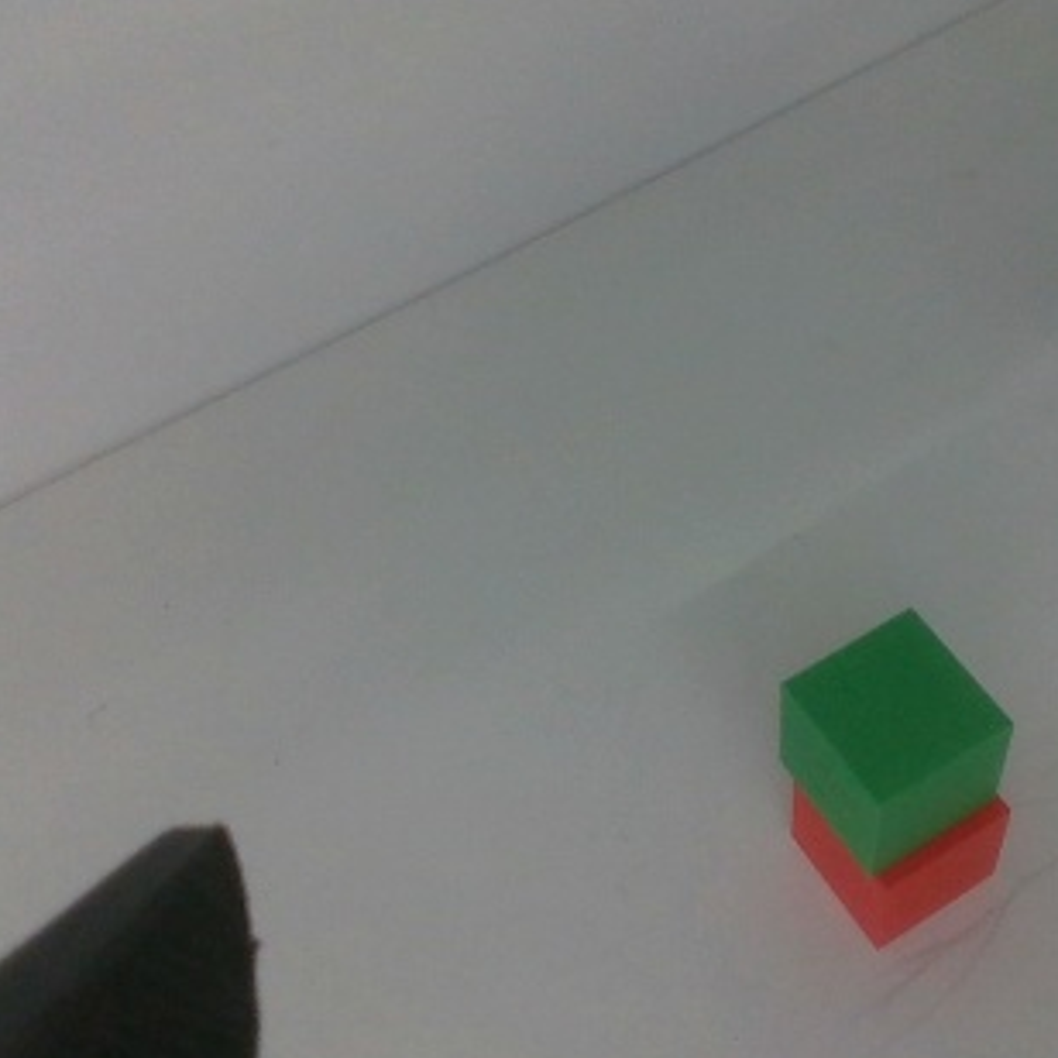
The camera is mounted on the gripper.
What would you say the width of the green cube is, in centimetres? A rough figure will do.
6

